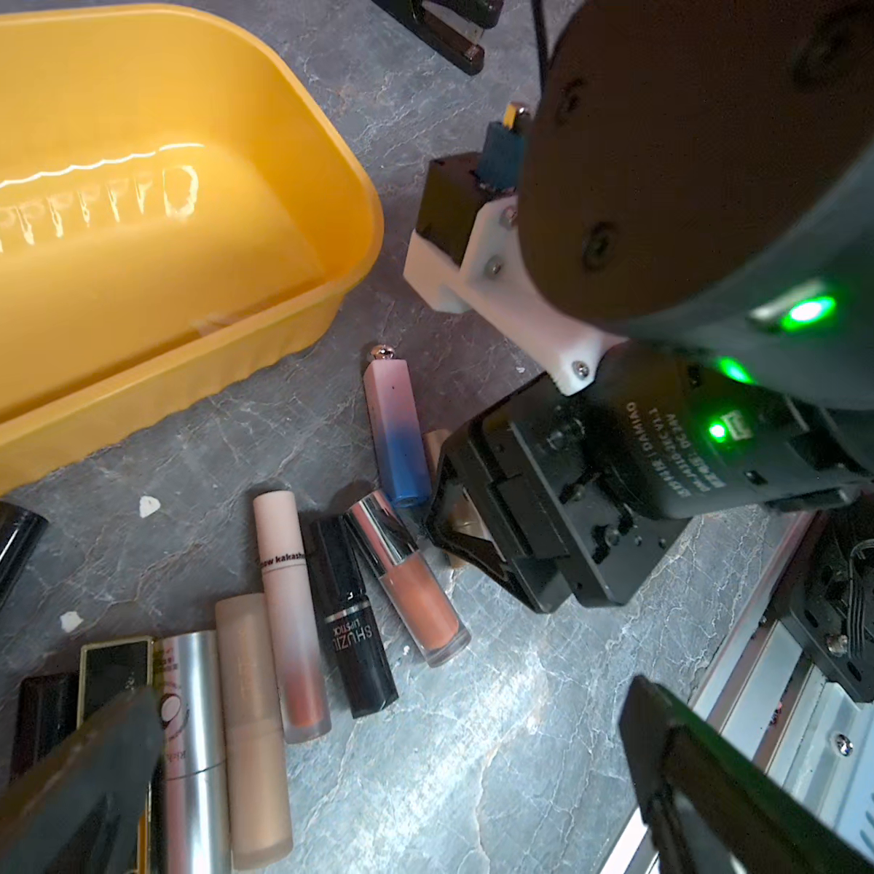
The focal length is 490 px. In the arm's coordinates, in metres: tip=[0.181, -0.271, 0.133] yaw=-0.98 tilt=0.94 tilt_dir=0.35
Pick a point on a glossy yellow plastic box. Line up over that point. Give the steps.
Glossy yellow plastic box: at (28, 223)
Where the gripper would land: (302, 695)
Offset right in the picture ≈ -0.145 m
Offset up in the picture ≈ 0.193 m
Picture right, in the arm's axes = (cos(yaw), sin(yaw)) = (cos(-0.98), sin(-0.98)) = (0.557, -0.830)
Picture up, in the arm's axes = (-sin(yaw), cos(yaw)) = (0.830, 0.557)
Move = offset right × picture right + offset up × picture up = -0.145 × (0.557, -0.830) + 0.193 × (0.830, 0.557) = (0.079, 0.228) m
New position = tip + move = (0.181, -0.271) + (0.079, 0.228) = (0.260, -0.043) m
Length of the move = √(0.079² + 0.228²) = 0.241 m
Lined up already (within 0.02 m)? 0.241 ≥ 0.02, so no
